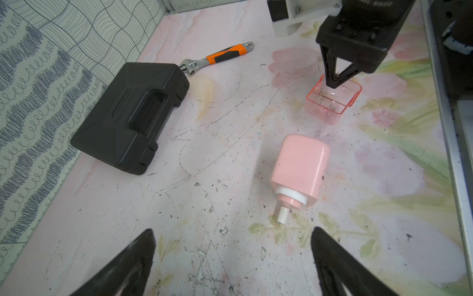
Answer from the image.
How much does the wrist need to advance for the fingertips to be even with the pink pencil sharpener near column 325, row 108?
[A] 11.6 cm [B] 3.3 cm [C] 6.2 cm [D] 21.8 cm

[D] 21.8 cm

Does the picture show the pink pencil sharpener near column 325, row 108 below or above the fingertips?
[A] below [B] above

[B] above

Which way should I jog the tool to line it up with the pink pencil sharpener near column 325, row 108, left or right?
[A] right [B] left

[A] right

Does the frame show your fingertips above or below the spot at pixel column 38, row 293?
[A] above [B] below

[A] above

